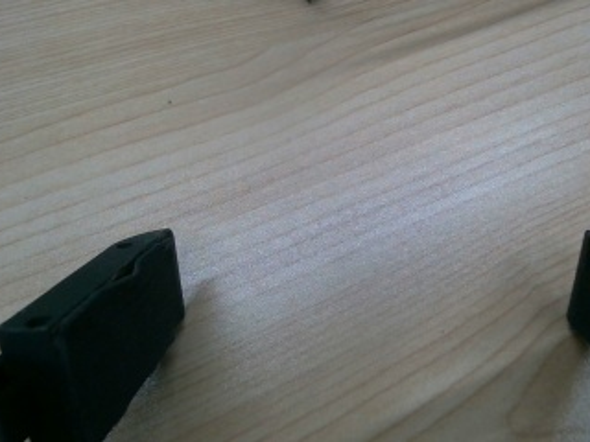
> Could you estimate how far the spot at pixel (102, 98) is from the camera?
Approximately 0.136 metres
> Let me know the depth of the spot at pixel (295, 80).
Approximately 0.133 metres
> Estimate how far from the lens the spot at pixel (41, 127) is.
Approximately 0.132 metres
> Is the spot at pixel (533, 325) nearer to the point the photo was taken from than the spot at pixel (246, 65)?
Yes
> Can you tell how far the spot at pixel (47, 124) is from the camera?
Approximately 0.133 metres
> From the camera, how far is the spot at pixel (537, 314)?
Approximately 0.093 metres
